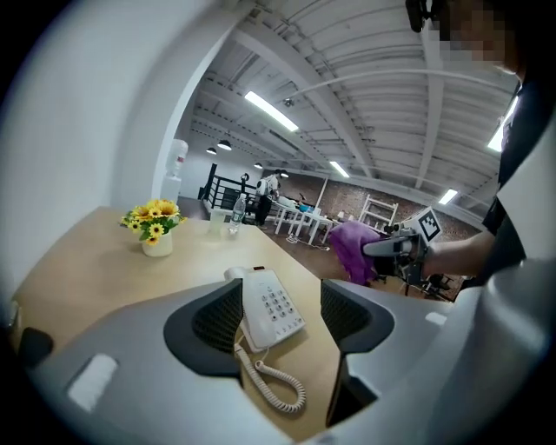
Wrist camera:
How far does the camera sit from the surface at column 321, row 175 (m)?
5.208 meters.
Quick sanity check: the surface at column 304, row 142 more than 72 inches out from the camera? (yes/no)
Yes.
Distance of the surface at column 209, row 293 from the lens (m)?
0.062 meters.
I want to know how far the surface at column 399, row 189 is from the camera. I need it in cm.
330.1 centimeters.
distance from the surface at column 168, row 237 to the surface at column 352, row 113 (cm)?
304.9 centimeters.
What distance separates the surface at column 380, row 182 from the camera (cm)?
360.5 centimeters.
